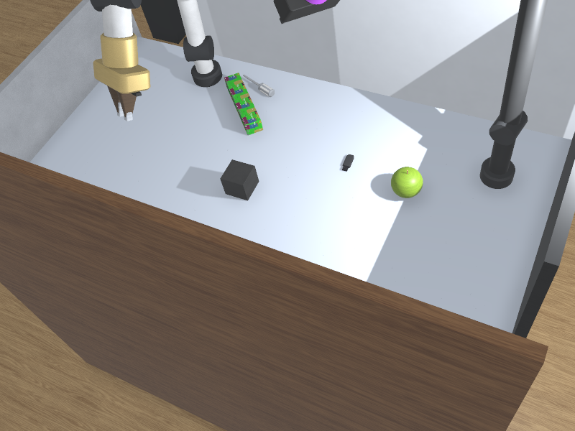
> Distance of the box at (x=244, y=104) from the lens, in metres? Tell me briefly.
Approximately 1.54 m.
> Which one's nearer, the screwdriver at (x=263, y=87) or the cube at (x=239, y=179)? Tell me briefly.
The closer one is the cube.
> What's the z-distance of the spot at pixel (x=117, y=3) from the camera, in metres? Tell me briefly.
I'd estimate 0.96 m.
> Check: the plug at (x=348, y=162) nearer than 0.8 m to camera? (yes/no)
No.
> whether the spot at pixel (x=132, y=96) is farther from the viewer than the spot at pixel (x=533, y=100)
(yes/no)
No.
> dist the cube at (x=239, y=179) to the plug at (x=348, y=162), in metres? Tell me briefly.
Straight line: 0.26 m.
